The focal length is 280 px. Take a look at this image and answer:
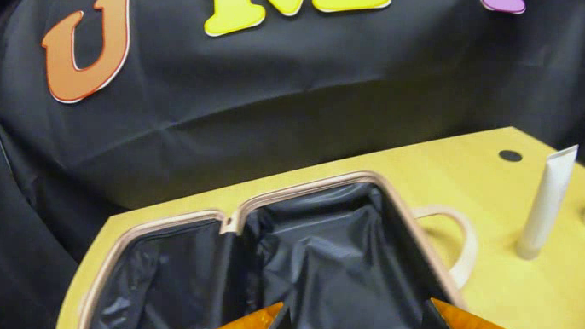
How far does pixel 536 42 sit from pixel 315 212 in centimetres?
73.4

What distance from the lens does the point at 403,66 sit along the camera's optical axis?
480 millimetres

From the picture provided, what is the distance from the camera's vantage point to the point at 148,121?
517mm

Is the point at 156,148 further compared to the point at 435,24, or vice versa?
the point at 156,148

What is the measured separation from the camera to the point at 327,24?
1.457 ft

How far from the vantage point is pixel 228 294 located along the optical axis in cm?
24.7

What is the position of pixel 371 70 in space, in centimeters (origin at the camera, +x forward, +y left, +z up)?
(48.2, -14.0, 21.0)

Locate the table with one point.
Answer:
(582, 291)

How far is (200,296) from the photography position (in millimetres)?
276

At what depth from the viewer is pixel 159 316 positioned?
26.3cm

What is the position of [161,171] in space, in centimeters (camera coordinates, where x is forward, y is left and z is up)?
(57.2, 30.0, -1.0)

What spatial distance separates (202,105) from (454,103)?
53.1 centimetres

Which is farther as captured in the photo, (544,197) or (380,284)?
(380,284)

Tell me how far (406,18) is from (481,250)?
487 mm

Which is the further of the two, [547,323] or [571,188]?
[571,188]

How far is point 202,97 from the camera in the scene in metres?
0.503

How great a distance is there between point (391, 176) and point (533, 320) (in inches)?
14.62

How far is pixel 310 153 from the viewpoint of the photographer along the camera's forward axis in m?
0.570

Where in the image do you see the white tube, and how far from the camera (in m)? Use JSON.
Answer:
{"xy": [546, 202], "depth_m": 0.177}
